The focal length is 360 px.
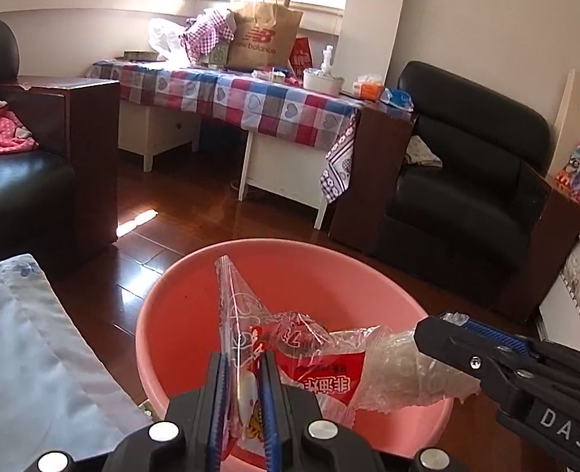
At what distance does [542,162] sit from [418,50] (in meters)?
0.791

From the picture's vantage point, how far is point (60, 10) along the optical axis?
1086 mm

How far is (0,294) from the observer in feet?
0.686

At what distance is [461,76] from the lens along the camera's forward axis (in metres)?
1.483

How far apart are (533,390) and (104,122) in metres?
0.990

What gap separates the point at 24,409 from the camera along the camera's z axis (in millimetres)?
158

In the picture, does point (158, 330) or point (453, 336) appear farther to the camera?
point (158, 330)

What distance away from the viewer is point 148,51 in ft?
5.506

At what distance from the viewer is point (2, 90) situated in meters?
0.804

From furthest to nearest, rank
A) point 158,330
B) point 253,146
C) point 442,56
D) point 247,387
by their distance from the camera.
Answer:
point 442,56 > point 253,146 > point 158,330 > point 247,387

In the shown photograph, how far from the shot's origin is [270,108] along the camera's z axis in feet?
4.190

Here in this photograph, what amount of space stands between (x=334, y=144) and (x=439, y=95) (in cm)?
65.9

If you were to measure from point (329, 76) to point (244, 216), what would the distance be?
0.673 m

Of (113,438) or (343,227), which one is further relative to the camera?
(343,227)

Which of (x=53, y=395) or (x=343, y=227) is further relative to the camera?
(x=343, y=227)

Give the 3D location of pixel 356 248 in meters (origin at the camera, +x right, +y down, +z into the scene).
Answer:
(0.251, 0.046, 1.350)

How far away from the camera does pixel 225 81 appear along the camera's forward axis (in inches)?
50.78

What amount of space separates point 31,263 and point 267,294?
0.712 feet

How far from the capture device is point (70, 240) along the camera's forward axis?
0.865 meters

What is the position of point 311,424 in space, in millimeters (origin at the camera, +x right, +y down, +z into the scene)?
(6, 44, 77)

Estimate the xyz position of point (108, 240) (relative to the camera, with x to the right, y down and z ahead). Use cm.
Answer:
(-56.4, 0.6, 103.7)

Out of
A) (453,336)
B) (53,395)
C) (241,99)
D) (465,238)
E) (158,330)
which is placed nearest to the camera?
(453,336)

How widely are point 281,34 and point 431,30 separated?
74.5 centimetres
